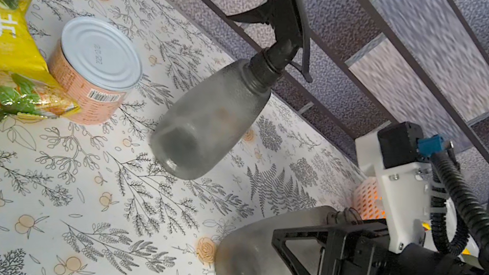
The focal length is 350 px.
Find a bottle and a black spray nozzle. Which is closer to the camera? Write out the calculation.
Bottle: at (204, 123), depth ≈ 33.6 cm
Black spray nozzle: at (280, 12), depth ≈ 29.9 cm
Comparison: 29.9 < 33.6
Answer: black spray nozzle
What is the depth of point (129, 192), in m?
0.343
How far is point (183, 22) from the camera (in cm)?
53.5
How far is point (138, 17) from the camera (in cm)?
46.7
